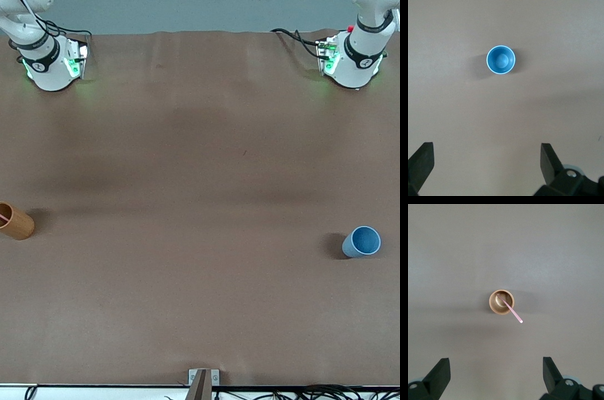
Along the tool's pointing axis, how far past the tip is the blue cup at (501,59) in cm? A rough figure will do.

43 cm from the fingertips.

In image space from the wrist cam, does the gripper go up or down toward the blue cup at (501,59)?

Go up.

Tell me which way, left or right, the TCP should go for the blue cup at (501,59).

Right, I think.

